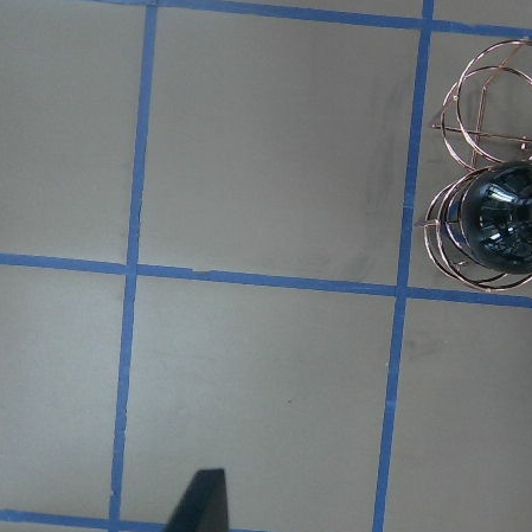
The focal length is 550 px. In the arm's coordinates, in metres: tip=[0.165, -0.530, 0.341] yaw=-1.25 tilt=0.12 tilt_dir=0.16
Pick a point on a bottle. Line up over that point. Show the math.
Bottle: pixel (517, 218)
Where the gripper would land: (357, 339)
Gap right in the image ~ 0.088 m
Gap up in the image ~ 0.089 m
Image right, in the arm's axes = (cos(yaw), sin(yaw)) = (cos(-1.25), sin(-1.25)) = (0.315, -0.949)
Image up, in the arm's axes = (-sin(yaw), cos(yaw)) = (0.949, 0.315)
Move = gap right * image right + gap up * image up = 0.088 * (0.315, -0.949) + 0.089 * (0.949, 0.315) = (0.112, -0.055) m
Target = tip + move = (0.165, -0.530) + (0.112, -0.055) = (0.277, -0.585) m
Length of the move = sqrt(0.112**2 + (-0.055)**2) = 0.125 m
Lined up to begin with (within 0.02 m)? 0.125 >= 0.02, so no
